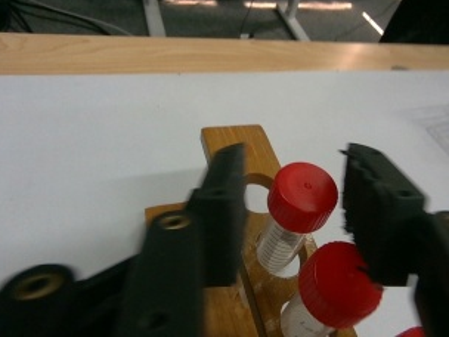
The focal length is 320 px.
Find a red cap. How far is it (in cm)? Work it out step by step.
Position in the image: (303, 191)
Endpoints: (286, 227), (317, 167)
Size in the image = √((317 − 286)² + (227 − 167)²) = 68 px
Physical size ≈ 1.9 cm
Distance = focal length × physical size ÷ size in the image = 320 × 1.9 ÷ 68 = 8.9 cm
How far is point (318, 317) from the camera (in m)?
0.076
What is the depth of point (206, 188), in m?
0.080
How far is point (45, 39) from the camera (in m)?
0.338
